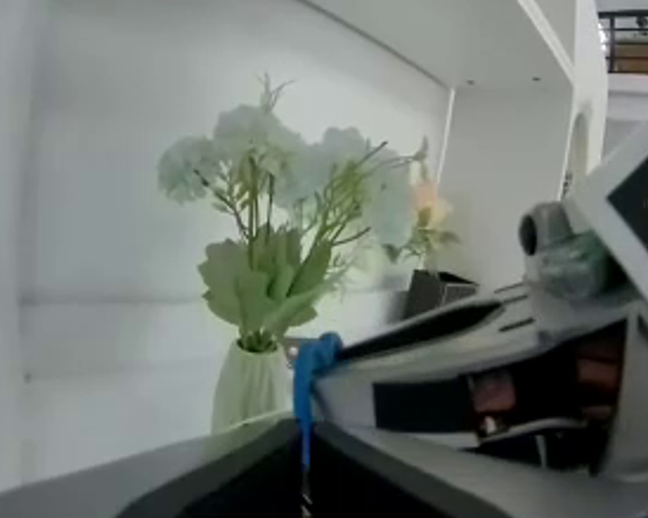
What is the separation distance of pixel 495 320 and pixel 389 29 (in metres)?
0.511

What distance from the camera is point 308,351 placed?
0.155m

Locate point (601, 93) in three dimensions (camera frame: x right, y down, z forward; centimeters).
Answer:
(162.8, -94.6, 168.0)

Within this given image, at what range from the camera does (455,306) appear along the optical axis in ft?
0.560

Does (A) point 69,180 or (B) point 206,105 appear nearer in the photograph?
(A) point 69,180

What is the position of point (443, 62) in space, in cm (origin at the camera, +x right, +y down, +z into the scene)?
(21.2, -34.1, 56.1)

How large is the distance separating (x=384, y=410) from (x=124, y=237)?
35.6 centimetres

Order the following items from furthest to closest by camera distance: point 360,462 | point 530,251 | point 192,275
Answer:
point 192,275
point 530,251
point 360,462

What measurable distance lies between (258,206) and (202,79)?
259 mm

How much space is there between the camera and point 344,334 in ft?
1.963

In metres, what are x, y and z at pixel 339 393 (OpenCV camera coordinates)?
(0.006, 0.053, 0.136)

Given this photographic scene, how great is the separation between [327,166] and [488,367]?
132 mm

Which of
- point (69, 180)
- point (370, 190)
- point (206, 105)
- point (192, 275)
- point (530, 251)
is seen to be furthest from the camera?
point (192, 275)

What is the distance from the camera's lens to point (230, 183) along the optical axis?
0.203 meters

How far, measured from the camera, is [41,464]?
0.218m

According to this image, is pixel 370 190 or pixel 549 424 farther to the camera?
pixel 370 190

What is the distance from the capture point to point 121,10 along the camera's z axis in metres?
0.298

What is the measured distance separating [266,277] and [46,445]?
25.3cm

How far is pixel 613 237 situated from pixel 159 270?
16.69 inches

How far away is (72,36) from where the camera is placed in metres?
0.276

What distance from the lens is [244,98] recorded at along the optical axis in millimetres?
419

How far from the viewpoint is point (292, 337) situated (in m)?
0.525

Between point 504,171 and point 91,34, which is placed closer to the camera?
point 91,34
